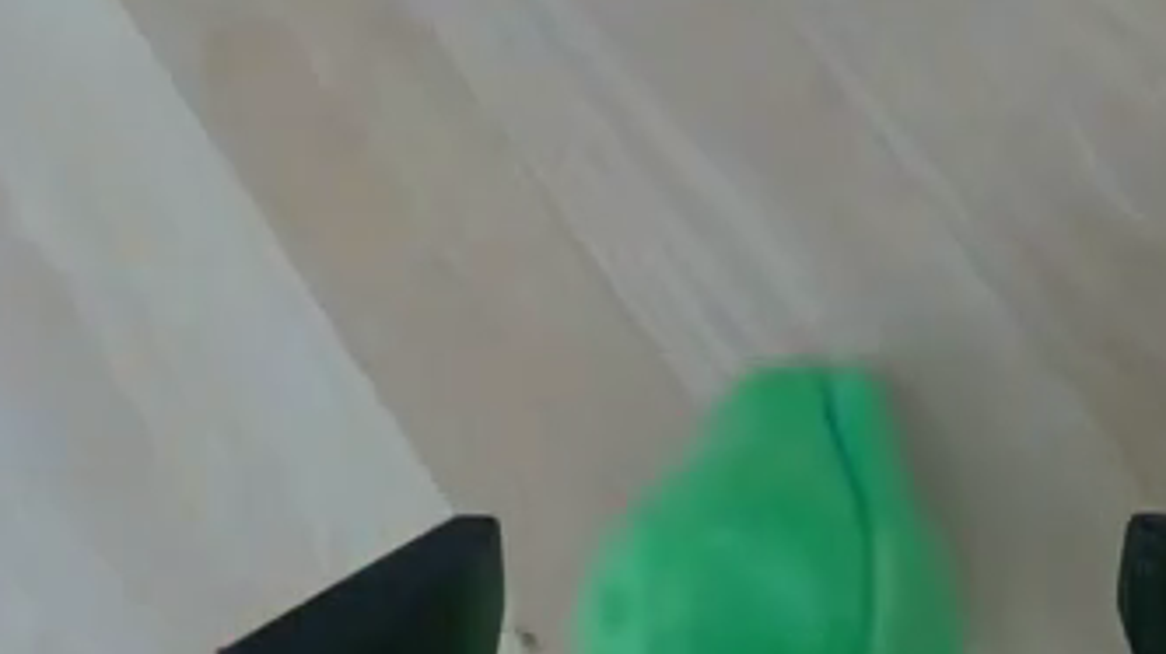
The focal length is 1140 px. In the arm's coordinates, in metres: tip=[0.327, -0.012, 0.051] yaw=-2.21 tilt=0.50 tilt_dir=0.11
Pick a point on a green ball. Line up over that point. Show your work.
Green ball: at (768, 589)
Where the gripper would land: (885, 541)
Gap right in the image: about -0.011 m
Gap up in the image: about -0.005 m
Image right, in the arm's axes = (cos(yaw), sin(yaw)) = (cos(-2.21), sin(-2.21)) = (-0.597, -0.803)
Image up, in the arm's axes = (-sin(yaw), cos(yaw)) = (0.803, -0.597)
Move = gap right * image right + gap up * image up = -0.011 * (-0.597, -0.803) + (-0.005) * (0.803, -0.597) = (0.003, 0.012) m
Goal = tip + move = (0.327, -0.012) + (0.003, 0.012) = (0.330, 0.000) m
Distance to move = sqrt(0.003^2 + 0.012^2) = 0.012 m
Lined up before the move (within 0.02 m)? 0.012 < 0.02, so yes
